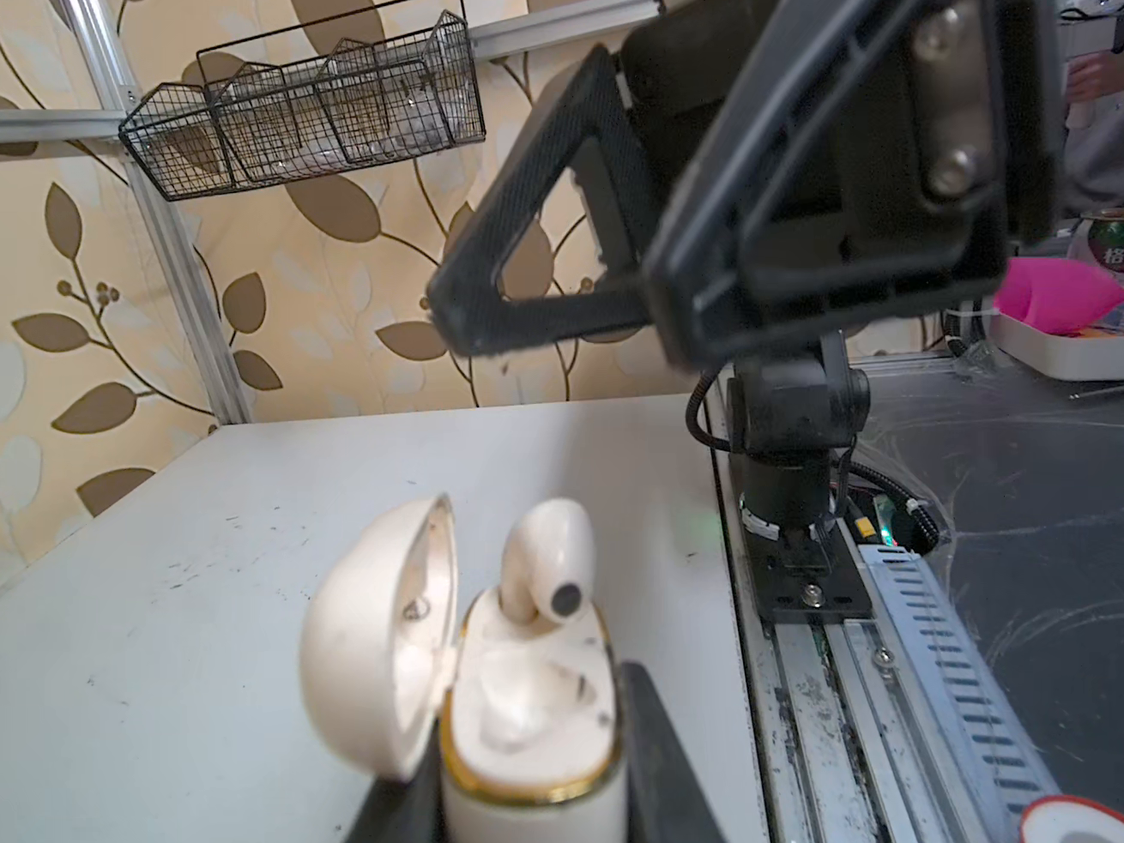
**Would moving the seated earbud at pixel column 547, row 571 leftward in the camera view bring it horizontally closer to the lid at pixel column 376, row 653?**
yes

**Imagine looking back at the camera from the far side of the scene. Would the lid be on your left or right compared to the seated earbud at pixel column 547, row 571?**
right

